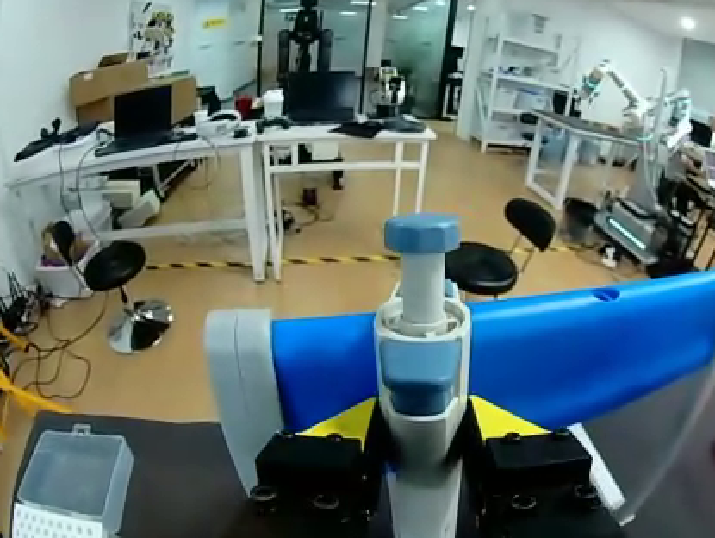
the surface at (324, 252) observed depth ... 211.5cm
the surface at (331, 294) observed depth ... 179.2cm
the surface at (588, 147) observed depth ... 393.5cm
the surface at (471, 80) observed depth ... 408.6cm
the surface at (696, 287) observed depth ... 13.2cm
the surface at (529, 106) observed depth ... 384.6cm
